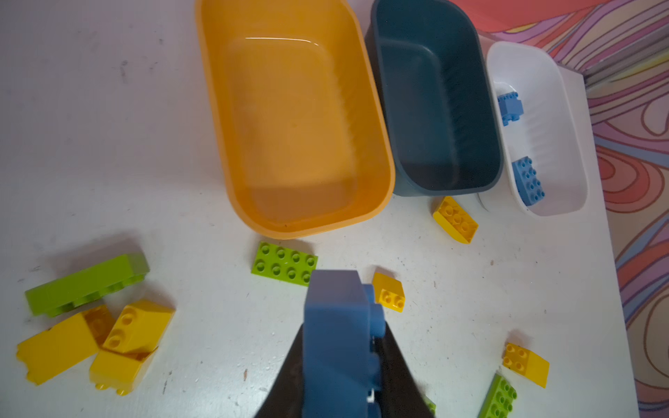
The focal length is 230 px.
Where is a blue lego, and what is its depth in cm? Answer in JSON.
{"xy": [345, 319], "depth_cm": 6.8}
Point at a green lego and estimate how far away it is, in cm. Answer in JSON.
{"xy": [98, 279], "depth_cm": 18.7}
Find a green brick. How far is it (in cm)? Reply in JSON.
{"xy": [502, 395], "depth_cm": 30.9}
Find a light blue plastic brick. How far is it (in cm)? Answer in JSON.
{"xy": [509, 103], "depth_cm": 32.1}
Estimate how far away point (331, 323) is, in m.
0.068
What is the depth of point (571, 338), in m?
0.383
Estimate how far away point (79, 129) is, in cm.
22.2
